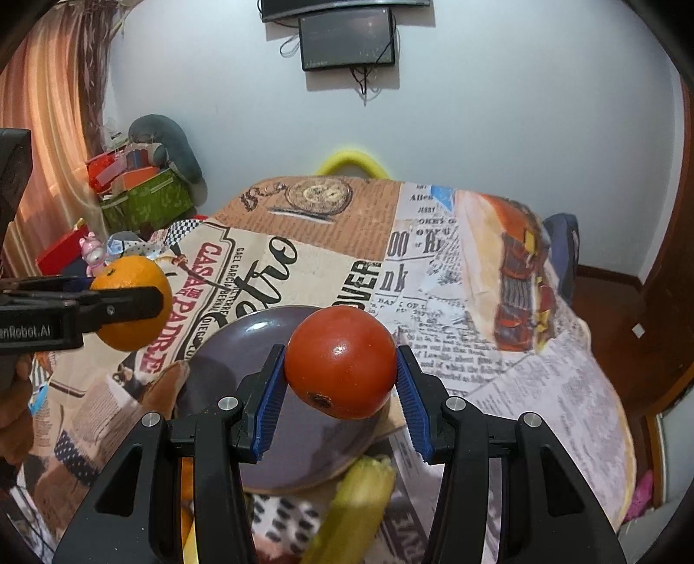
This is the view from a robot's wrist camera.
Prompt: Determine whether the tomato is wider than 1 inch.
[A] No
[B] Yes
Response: [B] Yes

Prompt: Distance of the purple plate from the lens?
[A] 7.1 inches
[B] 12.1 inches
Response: [A] 7.1 inches

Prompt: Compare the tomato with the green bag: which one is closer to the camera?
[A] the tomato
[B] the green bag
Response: [A] the tomato

